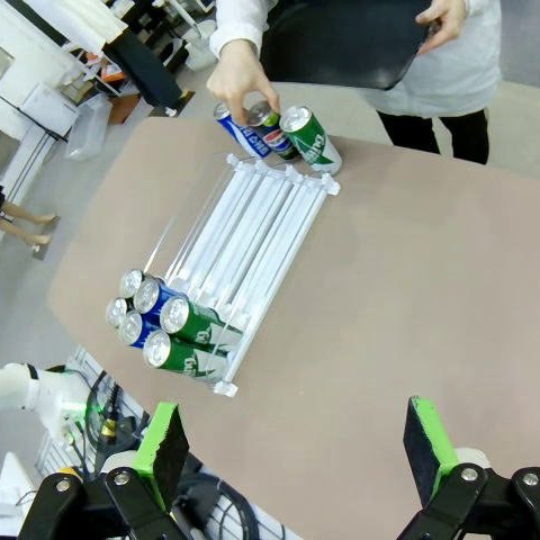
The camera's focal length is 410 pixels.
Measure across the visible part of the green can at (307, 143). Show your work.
Physical size ≈ 4.8 cm
Endpoints: (299, 150), (324, 131)
Size in the image = sqrt((324 - 299)^2 + (150 - 131)^2) = 31 px
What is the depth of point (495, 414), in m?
0.45
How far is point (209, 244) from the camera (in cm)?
73.6
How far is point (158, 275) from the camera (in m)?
0.78
